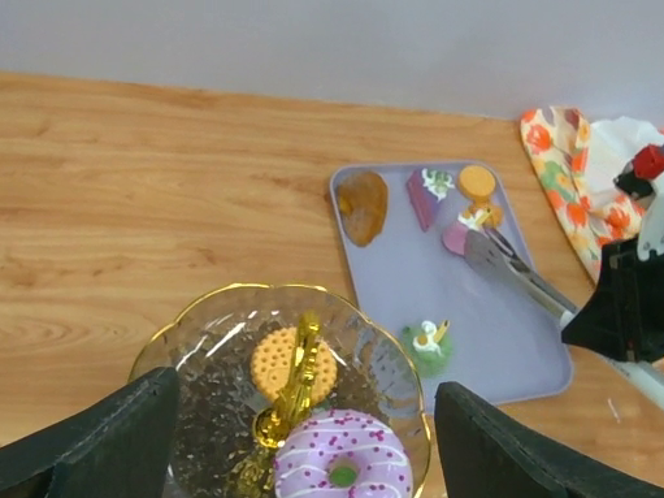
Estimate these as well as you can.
How far is the round patterned biscuit at <273, 354> from the end effector fingertips, in mm? Tell me briefly.
Looks like 164mm.
how far is the hand from the purple donut at the finger tips
Answer in mm. Tell me briefly.
132mm, roughly.
